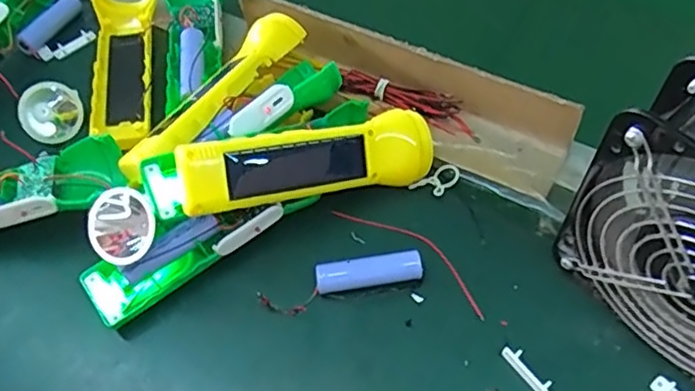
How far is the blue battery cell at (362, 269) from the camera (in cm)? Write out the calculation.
Edge pixels: (315, 280), (422, 264)
Real size ~ 6.8 cm
Size in pixels = sqrt((422 - 315)**2 + (280 - 264)**2) = 108 px
Focal length ~ 620 px
Distance = focal length * real size / size in pixels = 620 * 6.8 / 108 = 39.0 cm
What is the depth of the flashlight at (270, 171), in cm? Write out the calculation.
Edge pixels: (146, 189), (432, 141)
Real size ~ 18.2 cm
Size in pixels = sqrt((432 - 146)**2 + (189 - 141)**2) = 290 px
Distance = focal length * real size / size in pixels = 620 * 18.2 / 290 = 38.9 cm
